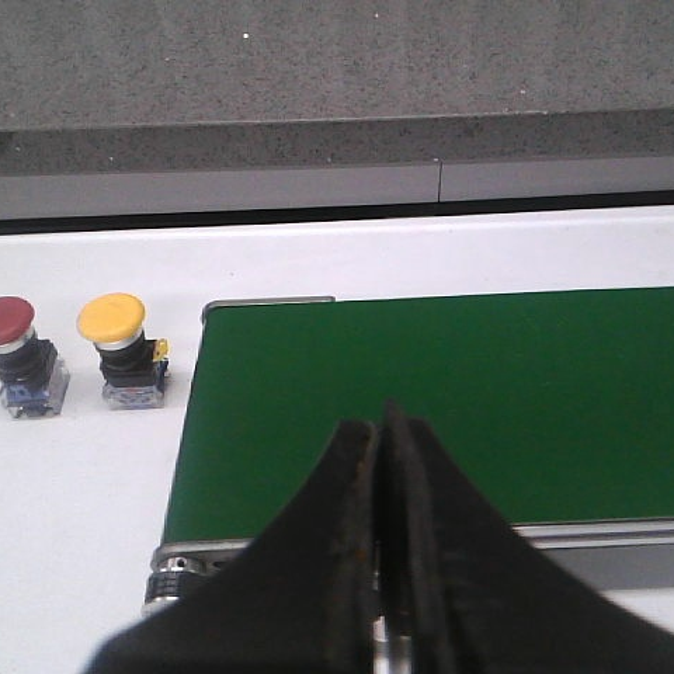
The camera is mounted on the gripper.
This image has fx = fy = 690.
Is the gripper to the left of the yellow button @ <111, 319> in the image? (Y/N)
N.
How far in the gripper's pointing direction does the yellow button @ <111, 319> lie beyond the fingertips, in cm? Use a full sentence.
The forward distance from the fingertips along the gripper's pointing direction to the yellow button @ <111, 319> is 27.8 centimeters.
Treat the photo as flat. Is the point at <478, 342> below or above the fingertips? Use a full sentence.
The point at <478, 342> appears above the fingertips in the photo.
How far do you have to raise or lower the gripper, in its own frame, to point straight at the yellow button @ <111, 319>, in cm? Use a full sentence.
The up/down offset of the yellow button @ <111, 319> from the tool axis, in the end effector's frame, is 7.5 centimeters down.
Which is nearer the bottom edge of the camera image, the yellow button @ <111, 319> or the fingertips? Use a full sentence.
The fingertips are closer to the bottom edge than the yellow button @ <111, 319>.
